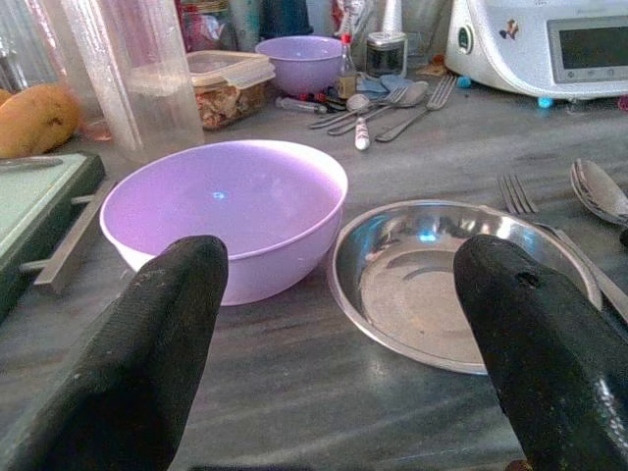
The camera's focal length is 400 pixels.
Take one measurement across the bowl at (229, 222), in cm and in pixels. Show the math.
Physical size: about 12.5 cm
Opposite edges: (100, 222), (340, 222)
Apparent size = 340 - 100 = 240 px
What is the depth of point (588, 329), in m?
0.062
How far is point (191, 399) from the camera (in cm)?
7.7
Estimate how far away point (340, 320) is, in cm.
22.0
